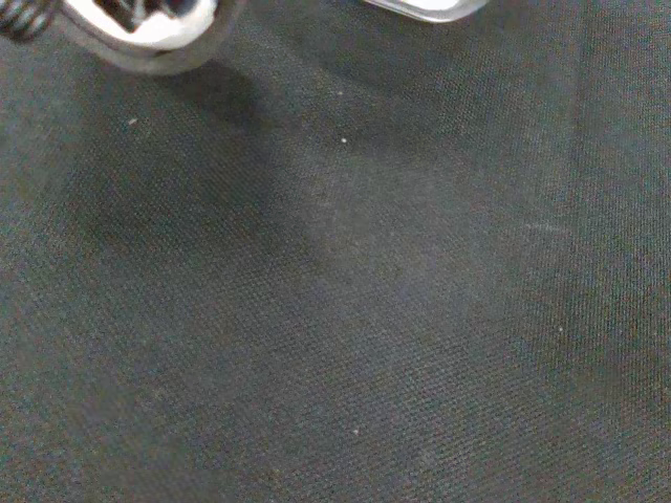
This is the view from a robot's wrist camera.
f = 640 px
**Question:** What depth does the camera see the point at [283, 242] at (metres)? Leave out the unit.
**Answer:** 0.112

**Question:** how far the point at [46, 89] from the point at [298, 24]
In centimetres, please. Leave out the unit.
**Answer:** 5.2

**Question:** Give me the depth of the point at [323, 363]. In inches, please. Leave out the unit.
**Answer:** 4.1

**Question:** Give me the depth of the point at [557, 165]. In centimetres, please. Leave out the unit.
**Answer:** 13.4

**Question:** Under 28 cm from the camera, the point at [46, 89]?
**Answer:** yes

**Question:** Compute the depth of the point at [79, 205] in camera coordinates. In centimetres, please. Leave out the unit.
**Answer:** 10.8

